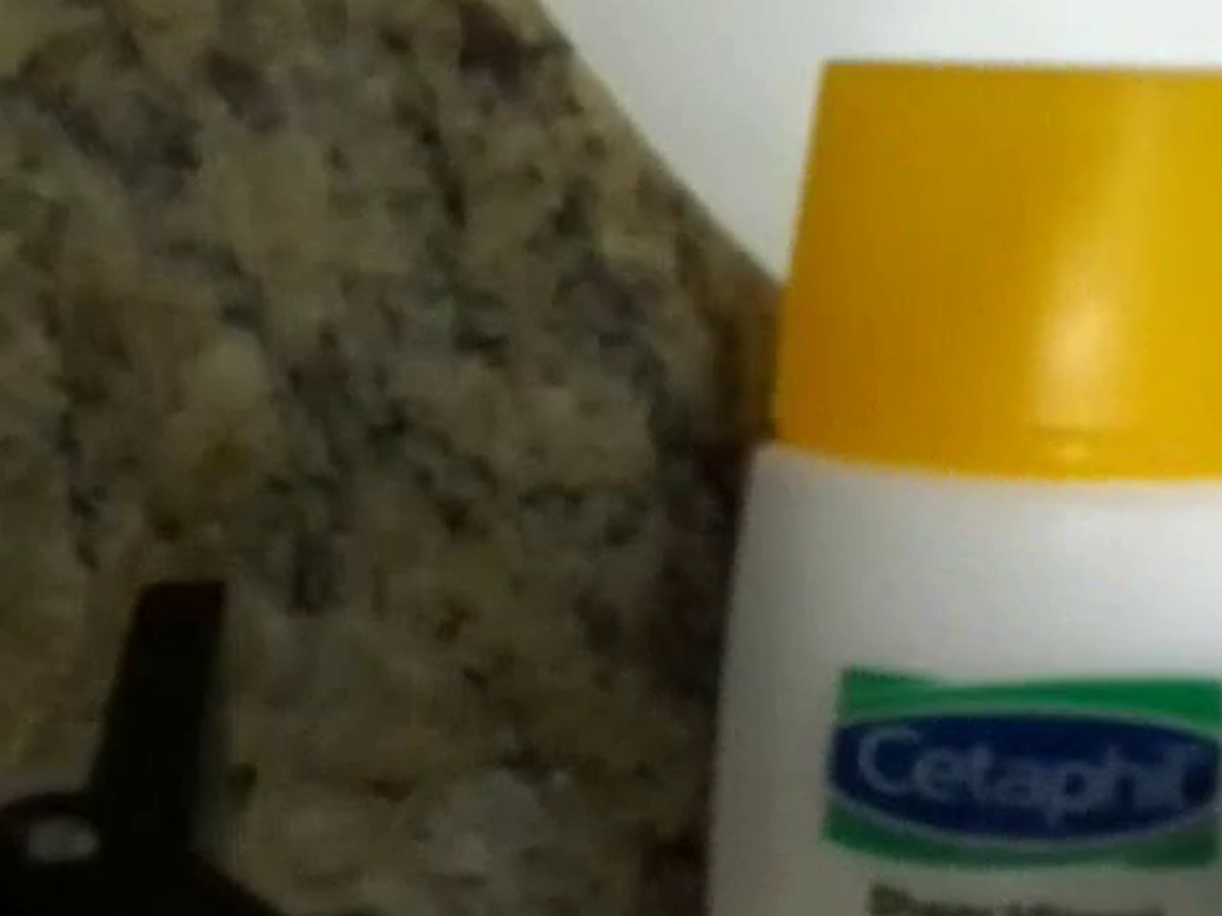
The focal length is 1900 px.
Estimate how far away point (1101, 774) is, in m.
0.139
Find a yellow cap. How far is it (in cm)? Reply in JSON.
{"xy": [1065, 214], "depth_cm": 13.2}
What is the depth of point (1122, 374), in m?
0.133
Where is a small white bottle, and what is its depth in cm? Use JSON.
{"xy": [1018, 616], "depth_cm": 13.7}
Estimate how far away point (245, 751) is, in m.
0.173
